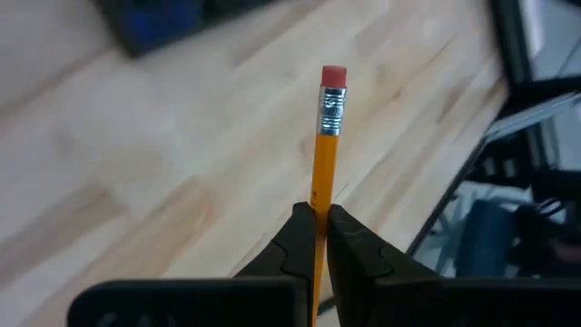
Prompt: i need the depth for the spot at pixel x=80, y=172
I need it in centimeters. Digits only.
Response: 18.7

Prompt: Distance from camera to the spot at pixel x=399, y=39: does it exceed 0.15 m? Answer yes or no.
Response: yes

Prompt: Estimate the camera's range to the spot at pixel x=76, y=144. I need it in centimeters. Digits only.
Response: 18.5

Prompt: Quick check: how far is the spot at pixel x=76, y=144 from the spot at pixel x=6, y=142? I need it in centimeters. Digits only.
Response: 3.2

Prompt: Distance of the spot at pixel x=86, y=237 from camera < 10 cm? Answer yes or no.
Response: no

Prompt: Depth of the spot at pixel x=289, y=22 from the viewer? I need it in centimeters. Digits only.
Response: 26.2

